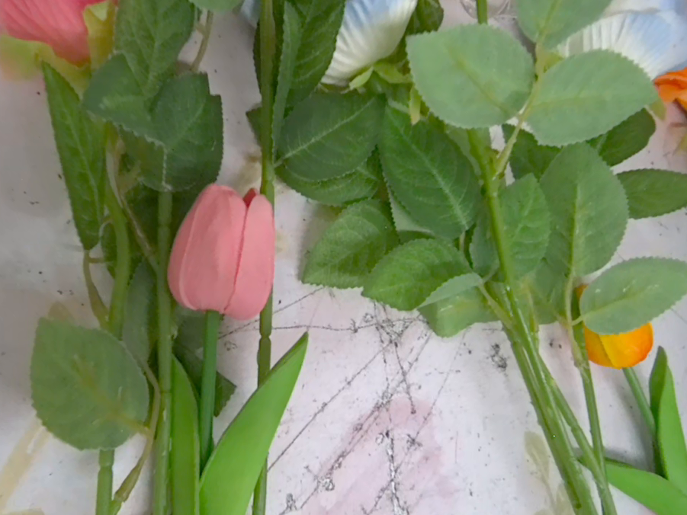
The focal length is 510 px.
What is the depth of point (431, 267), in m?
0.214
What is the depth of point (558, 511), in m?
0.269
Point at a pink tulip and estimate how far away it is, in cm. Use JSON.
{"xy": [223, 258], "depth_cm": 17.2}
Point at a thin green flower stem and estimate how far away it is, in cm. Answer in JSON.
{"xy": [167, 198], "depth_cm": 18.8}
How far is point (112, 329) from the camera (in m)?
0.182
